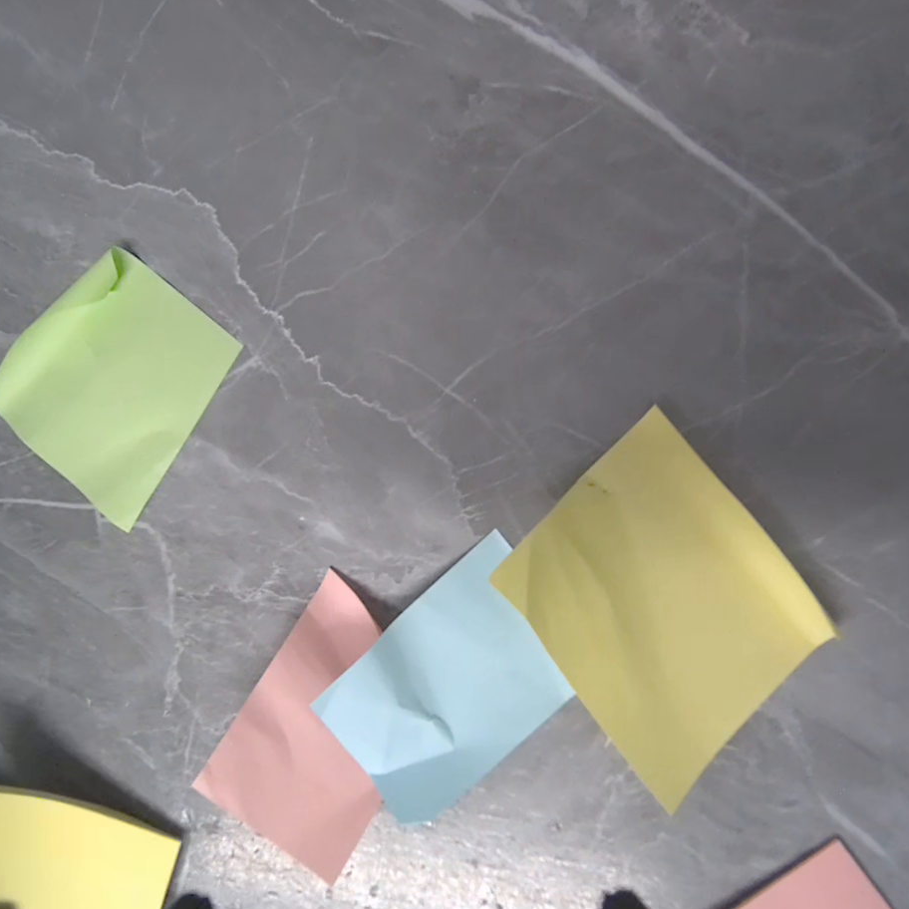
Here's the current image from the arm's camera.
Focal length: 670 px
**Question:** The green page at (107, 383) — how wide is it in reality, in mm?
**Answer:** 69 millimeters, roughly.

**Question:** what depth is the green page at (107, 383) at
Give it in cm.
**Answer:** Estimated at 23.8 centimeters.

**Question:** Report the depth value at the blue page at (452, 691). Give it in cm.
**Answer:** It's about 20.7 centimeters away.

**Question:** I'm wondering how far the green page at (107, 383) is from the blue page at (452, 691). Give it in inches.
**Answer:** Roughly 6.2 inches.

